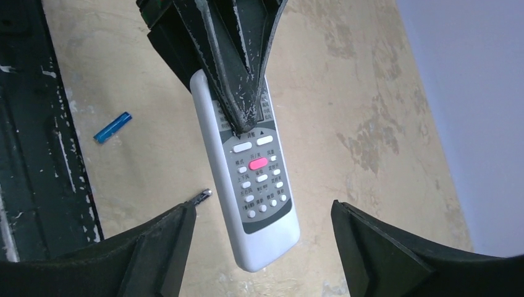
(1) From the camera's spot, on which side of the blue battery @ (x=112, y=127) should I tell someone to look for the remote control @ (x=256, y=186), right or left?
a: left
b: right
Solution: b
(2) Viewing this photo the right way up, on which side of the remote control @ (x=256, y=186) does the blue battery @ (x=112, y=127) appear: left or right?
a: right
b: left
Solution: b
(3) Suppose we store range-from-camera for the blue battery @ (x=112, y=127) and the remote control @ (x=256, y=186). Which gets the maximum of the two ranges, the blue battery @ (x=112, y=127) or the remote control @ (x=256, y=186)?
a: the remote control
b: the blue battery
Solution: b
